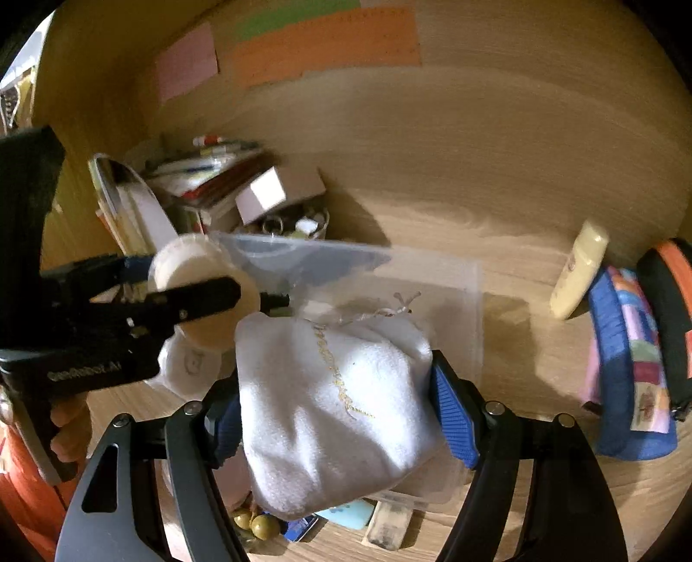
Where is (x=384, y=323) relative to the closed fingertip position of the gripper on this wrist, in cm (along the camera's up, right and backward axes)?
(2.1, 1.8, 0.9)

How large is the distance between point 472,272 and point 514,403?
11.1 cm

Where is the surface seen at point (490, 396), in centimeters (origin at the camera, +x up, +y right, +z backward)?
(-8.5, 11.7, -17.4)

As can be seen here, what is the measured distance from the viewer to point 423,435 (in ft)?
0.274

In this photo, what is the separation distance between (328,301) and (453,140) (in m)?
0.196

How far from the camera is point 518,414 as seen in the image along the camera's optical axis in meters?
0.157

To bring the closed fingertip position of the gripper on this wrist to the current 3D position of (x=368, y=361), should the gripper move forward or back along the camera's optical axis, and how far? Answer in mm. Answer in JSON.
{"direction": "back", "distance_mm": 33}

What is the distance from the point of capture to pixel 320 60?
0.619 ft

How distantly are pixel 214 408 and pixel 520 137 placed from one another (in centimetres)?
27.4

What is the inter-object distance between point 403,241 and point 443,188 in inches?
3.18

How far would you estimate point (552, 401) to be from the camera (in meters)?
0.155

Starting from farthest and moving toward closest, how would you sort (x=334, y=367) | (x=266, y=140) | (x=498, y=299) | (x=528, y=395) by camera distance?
(x=266, y=140), (x=498, y=299), (x=528, y=395), (x=334, y=367)

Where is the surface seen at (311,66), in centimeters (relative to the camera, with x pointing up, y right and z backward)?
(22.0, -3.0, -19.6)

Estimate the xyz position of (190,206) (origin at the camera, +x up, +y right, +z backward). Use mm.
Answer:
(86, -159, -238)

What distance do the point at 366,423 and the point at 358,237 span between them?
0.850ft

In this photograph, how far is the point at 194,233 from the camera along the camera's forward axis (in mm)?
276

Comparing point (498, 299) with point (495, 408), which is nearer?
point (495, 408)

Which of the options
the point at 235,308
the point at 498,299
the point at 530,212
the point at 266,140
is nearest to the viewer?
the point at 235,308

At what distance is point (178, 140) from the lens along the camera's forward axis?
32.4 cm

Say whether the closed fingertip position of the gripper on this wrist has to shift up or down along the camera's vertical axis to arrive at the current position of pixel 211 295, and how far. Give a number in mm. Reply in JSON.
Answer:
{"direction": "up", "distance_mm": 33}

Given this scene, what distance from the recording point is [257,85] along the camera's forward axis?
0.228 m

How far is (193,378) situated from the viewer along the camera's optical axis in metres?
0.179

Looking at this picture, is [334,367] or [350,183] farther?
[350,183]

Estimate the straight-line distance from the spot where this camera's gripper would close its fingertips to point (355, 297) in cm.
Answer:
12.1

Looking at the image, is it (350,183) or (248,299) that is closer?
(248,299)

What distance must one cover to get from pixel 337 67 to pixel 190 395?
31.4cm

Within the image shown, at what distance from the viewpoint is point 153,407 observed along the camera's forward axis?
19.7cm
